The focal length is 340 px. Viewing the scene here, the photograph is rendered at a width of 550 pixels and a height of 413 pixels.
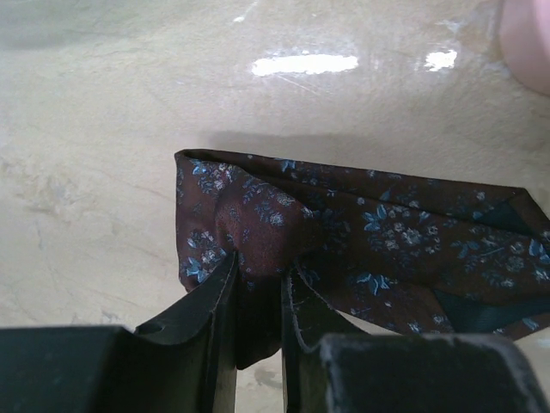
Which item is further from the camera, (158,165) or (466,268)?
(158,165)

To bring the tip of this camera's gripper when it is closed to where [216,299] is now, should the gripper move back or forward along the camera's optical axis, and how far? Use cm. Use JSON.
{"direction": "back", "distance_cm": 5.2}

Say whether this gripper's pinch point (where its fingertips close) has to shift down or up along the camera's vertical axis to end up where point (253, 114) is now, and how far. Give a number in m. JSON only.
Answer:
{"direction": "up", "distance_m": 0.072}

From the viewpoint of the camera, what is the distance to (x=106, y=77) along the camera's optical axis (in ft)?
0.654

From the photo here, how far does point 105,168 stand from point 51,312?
164 millimetres

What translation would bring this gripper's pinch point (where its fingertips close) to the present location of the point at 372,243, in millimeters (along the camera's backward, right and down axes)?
(-2, 49, -9)

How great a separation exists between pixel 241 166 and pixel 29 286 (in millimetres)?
251

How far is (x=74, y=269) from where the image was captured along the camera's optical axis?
26.2cm

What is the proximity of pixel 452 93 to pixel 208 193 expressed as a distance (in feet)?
0.360

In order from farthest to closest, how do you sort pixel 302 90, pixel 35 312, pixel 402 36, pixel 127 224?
pixel 35 312 → pixel 127 224 → pixel 302 90 → pixel 402 36

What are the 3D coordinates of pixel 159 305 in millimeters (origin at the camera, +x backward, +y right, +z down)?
(-235, -85, 68)

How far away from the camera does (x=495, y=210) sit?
5.26 inches

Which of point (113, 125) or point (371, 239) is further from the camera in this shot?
point (113, 125)

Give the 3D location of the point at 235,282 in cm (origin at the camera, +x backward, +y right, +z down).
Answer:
(-12.1, -1.6, 2.6)

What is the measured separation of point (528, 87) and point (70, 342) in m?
0.157

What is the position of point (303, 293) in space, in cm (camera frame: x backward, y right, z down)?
(-10.0, 0.7, 2.5)

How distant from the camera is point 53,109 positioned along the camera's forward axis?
223mm

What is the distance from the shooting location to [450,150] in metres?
0.140

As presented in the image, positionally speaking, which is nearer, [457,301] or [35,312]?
[457,301]

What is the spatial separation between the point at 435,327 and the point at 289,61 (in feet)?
0.454

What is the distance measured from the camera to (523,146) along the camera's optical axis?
0.425 ft

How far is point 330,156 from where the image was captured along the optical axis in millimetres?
160

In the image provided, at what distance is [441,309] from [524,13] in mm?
117

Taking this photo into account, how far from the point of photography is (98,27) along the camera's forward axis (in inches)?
7.57

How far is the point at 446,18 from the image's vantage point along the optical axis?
0.128 metres

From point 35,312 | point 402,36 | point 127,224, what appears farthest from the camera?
point 35,312

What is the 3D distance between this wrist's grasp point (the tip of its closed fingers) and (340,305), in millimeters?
49
